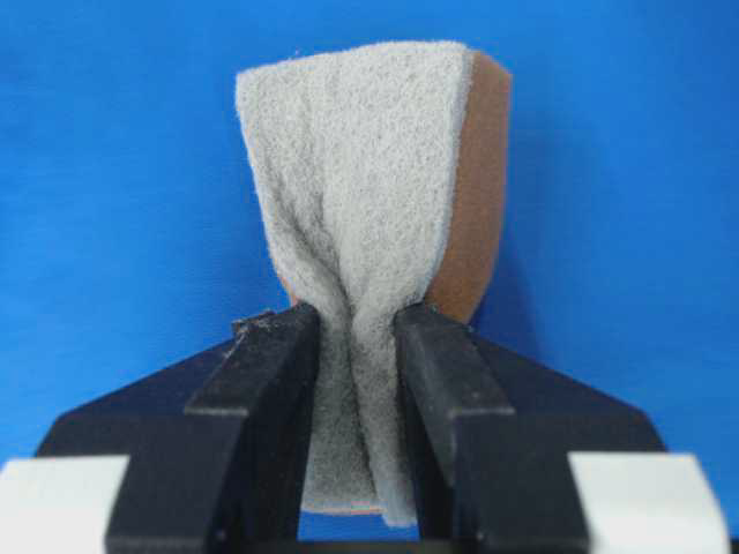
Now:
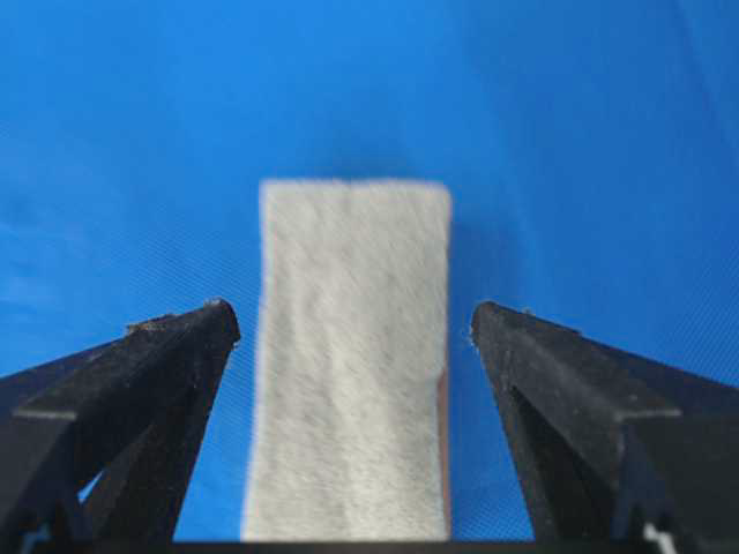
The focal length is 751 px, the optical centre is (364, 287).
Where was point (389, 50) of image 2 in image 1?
out of view
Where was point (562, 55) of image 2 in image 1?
out of view
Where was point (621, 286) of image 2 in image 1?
out of view
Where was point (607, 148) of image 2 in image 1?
out of view
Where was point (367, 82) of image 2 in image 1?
out of view
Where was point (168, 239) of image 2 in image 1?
hidden
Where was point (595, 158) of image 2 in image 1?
out of view
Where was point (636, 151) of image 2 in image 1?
out of view
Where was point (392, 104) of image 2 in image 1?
out of view
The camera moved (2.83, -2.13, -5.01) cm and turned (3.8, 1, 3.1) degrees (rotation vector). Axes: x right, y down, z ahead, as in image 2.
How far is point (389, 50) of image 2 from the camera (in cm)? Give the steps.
Same point in image 1: out of view, so can't triangulate
Depth ≈ 26.6 cm
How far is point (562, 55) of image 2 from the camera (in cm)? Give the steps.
Same point in image 1: out of view, so can't triangulate
Depth ≈ 26.0 cm
